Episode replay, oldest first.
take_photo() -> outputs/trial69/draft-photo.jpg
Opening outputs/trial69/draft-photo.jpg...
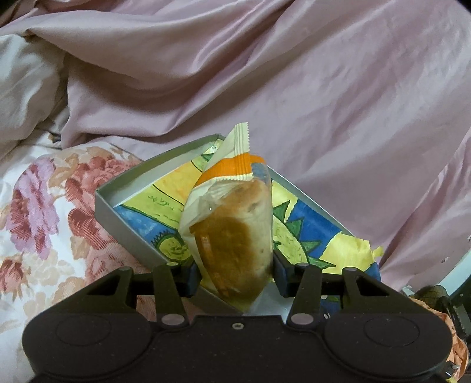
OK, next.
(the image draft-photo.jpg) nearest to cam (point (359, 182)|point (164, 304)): Point (164, 304)
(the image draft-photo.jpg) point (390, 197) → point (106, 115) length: 49.9 cm
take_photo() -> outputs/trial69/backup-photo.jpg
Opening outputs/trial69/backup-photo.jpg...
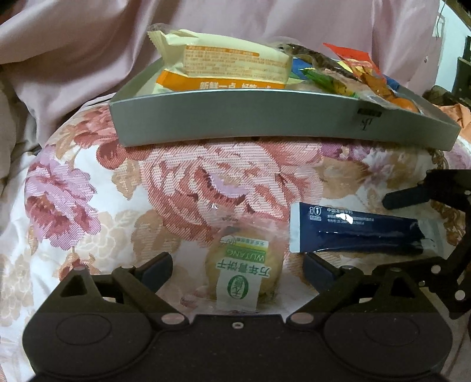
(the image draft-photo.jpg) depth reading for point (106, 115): 25.0 cm
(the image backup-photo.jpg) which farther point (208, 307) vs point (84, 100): Point (84, 100)
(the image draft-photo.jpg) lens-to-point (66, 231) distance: 17.2 cm
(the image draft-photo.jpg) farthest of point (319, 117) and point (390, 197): Point (390, 197)
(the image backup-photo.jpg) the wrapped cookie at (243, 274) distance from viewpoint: 12.5 cm
